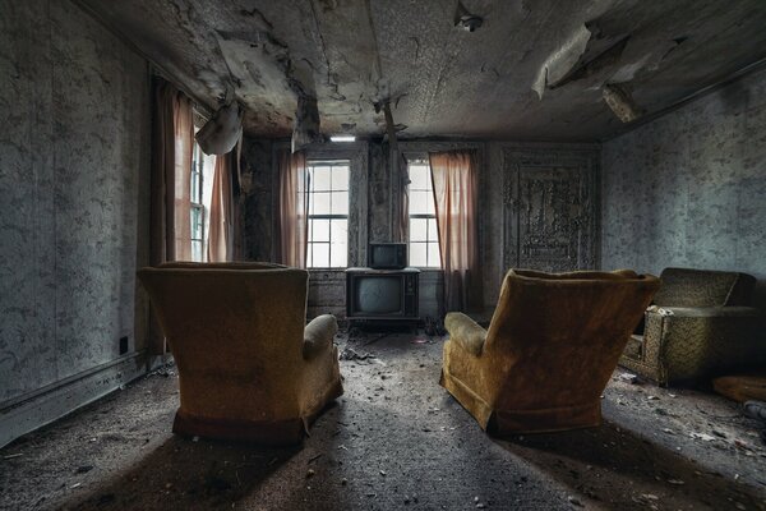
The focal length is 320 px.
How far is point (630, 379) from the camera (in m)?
2.605
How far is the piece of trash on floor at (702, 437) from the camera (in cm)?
178.8
